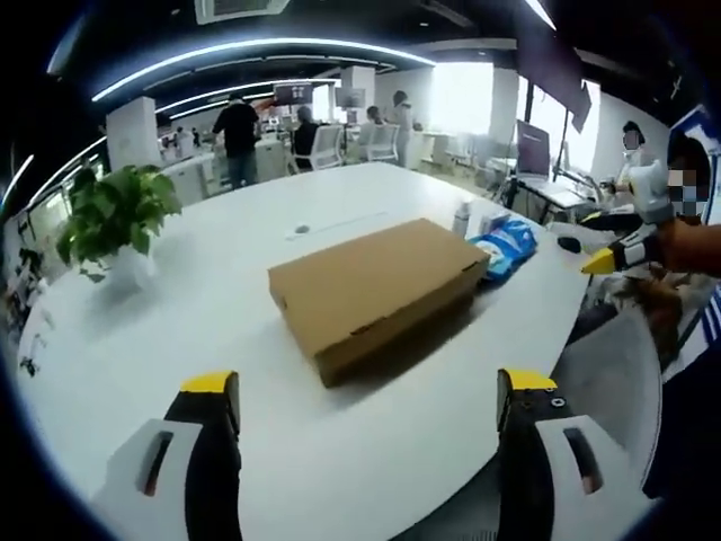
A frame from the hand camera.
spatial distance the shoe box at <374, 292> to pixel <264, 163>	3.0 metres
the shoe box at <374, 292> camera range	0.3 metres
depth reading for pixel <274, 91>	2.3 metres
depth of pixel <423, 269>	0.3 metres
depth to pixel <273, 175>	2.8 metres
